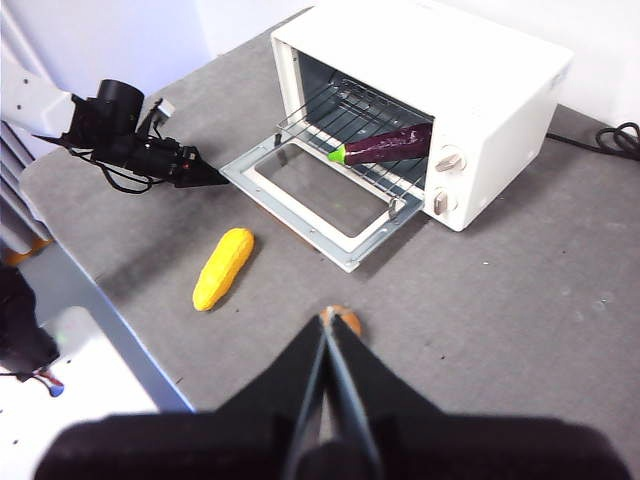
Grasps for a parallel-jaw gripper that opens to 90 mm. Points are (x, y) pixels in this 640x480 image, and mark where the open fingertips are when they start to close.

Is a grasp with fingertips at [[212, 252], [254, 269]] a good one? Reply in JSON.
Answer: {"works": true}

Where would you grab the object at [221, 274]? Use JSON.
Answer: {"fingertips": [[198, 277], [229, 301]]}

